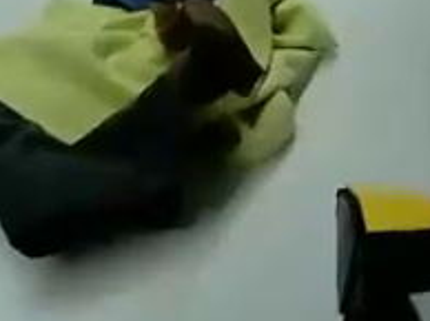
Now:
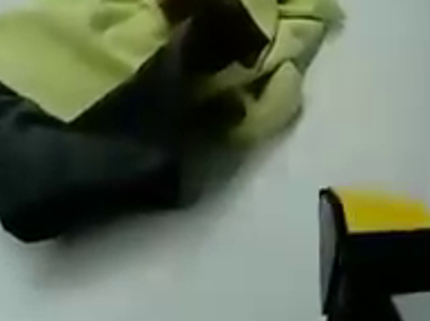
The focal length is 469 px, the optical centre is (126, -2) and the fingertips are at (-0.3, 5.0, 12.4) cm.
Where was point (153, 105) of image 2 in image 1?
[154, 131]
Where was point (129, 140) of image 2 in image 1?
[129, 164]
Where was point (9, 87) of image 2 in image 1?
[14, 110]
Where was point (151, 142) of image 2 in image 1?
[151, 166]
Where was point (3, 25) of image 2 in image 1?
[8, 49]
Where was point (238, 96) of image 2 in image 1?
[233, 123]
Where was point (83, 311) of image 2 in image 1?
out of view
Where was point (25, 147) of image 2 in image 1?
[30, 168]
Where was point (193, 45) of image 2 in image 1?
[191, 74]
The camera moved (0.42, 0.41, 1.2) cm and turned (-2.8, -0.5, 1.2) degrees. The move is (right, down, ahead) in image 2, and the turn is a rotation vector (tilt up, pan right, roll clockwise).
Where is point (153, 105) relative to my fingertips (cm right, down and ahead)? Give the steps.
In image 1: (154, 131)
Lens distortion: small
Without the rotation = (154, 131) rotated by (2.8, 0.5, -1.2) degrees = (160, 106)
Shift in x = 160 − 153 = 7 px, too small to triangulate
Estimated depth ≈ 21.5 cm
Right of the camera = (x − centre x) × depth ÷ focal length = (153 − 126) × 21.5 ÷ 469 = 1.2 cm
Down from the camera = (y − centre y) × depth ÷ focal length = (105 − (-2)) × 21.5 ÷ 469 = 4.9 cm
From the fingertips = (right, down, depth) − fingertips = (1.2, 4.9, 21.5) − (-0.3, 5.0, 12.4) = (1.5, -0.1, 9.1) cm
If I closed now, would that point be between the fingertips? no
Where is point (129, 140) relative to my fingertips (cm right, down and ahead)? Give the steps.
In image 1: (129, 164)
Lens distortion: small
Without the rotation = (129, 164) rotated by (2.8, 0.5, -1.2) degrees = (136, 139)
Shift in x = 136 − 129 = 7 px, too small to triangulate
Estimated depth ≈ 20.4 cm
Right of the camera ≈ 0.2 cm
Down from the camera ≈ 6.4 cm
From the fingertips = (right, down, depth) − fingertips = (0.2, 6.4, 20.4) − (-0.3, 5.0, 12.4) = (0.5, 1.4, 8.0) cm
If I closed now, would that point be between the fingertips? no
